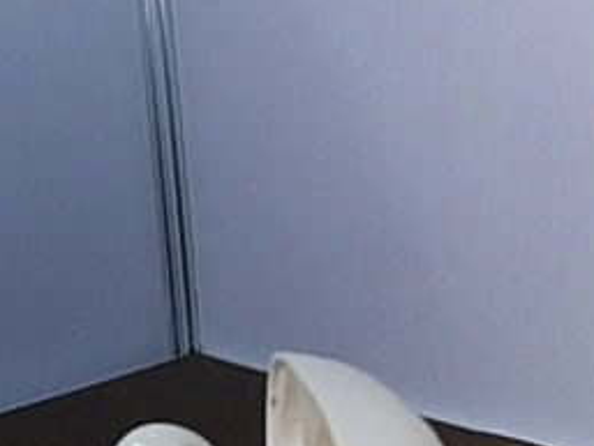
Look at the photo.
**Question:** Is the surface at (537, 179) farther from the camera than the surface at (264, 225), or is it the other way around?
**Answer:** the surface at (264, 225)

**Question:** I'm checking: the surface at (93, 412) further than 1800 mm from the camera?
**Answer:** no

**Question:** Compare the depth of the surface at (243, 77) and the surface at (456, 417); which is closer to the camera?
**Answer:** the surface at (456, 417)

**Question:** The surface at (414, 61) closer than the surface at (269, 199)?
**Answer:** yes

**Question:** Based on this photo, what's the distance between the surface at (456, 417) and the surface at (537, 179)? No need to be exact.
**Answer:** approx. 261 mm

